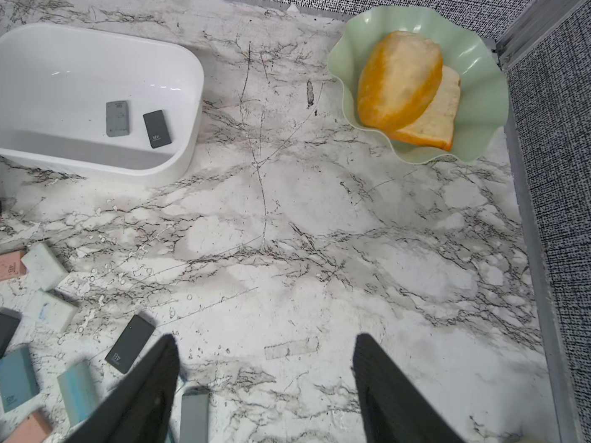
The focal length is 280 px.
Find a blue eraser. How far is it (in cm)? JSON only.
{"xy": [15, 366], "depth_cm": 26.9}
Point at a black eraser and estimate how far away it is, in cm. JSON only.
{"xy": [138, 331], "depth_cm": 28.8}
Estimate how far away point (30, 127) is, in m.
0.369
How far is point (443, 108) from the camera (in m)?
0.359
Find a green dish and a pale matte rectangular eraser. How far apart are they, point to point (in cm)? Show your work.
Green dish: pixel (481, 117), depth ~ 35.6 cm
Pale matte rectangular eraser: pixel (3, 267), depth ~ 29.8 cm
Offset across the image ~ 57.3 cm
Depth offset = 35.6 - 29.8 = 5.8 cm
Distance = sqrt(offset across the image**2 + depth offset**2) = sqrt(57.3**2 + 5.8**2) = 57.6 cm
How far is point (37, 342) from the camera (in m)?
0.285
